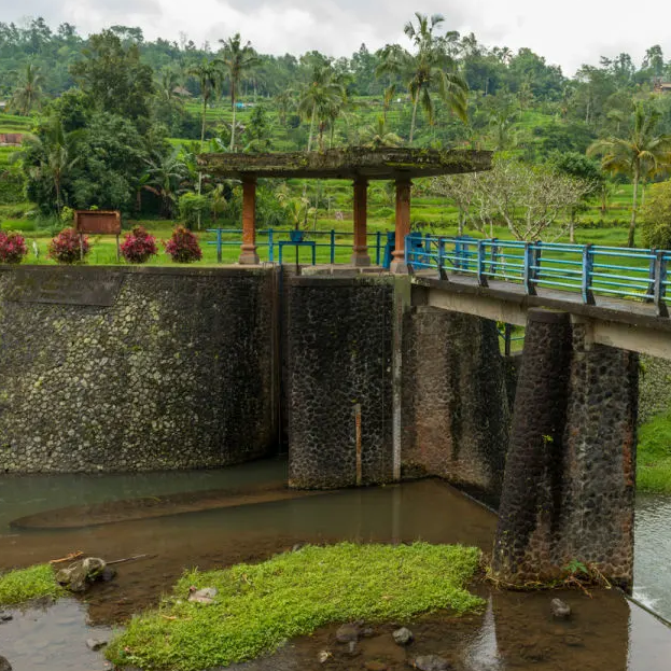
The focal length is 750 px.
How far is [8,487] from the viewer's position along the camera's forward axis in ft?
53.3

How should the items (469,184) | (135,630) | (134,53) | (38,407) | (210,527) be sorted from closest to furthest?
(135,630) → (210,527) → (38,407) → (469,184) → (134,53)

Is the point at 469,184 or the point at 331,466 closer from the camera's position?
the point at 331,466

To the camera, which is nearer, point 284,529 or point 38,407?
point 284,529

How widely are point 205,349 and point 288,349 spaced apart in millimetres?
2257

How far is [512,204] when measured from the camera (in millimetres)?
32387

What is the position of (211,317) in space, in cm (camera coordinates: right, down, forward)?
(-291, -43, 1756)

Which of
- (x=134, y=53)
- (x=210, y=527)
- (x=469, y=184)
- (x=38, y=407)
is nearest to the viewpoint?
(x=210, y=527)

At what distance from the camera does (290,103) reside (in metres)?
72.4

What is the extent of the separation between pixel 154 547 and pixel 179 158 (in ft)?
75.5

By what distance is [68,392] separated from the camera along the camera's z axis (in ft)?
56.3

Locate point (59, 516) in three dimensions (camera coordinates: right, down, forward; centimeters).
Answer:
(-544, 357, 1482)

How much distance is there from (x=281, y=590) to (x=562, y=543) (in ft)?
14.3

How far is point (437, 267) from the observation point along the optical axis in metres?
15.4

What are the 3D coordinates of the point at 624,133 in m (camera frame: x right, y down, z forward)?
(23.41, -16.44, 61.10)

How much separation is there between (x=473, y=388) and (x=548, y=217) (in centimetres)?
1715

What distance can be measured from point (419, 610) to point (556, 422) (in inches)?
136

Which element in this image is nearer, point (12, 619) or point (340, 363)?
point (12, 619)

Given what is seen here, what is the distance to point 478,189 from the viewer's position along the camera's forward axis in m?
30.9

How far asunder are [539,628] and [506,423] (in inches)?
294

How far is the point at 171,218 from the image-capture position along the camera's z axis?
32.8m

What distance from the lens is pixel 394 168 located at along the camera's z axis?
612 inches

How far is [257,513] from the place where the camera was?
14.9m
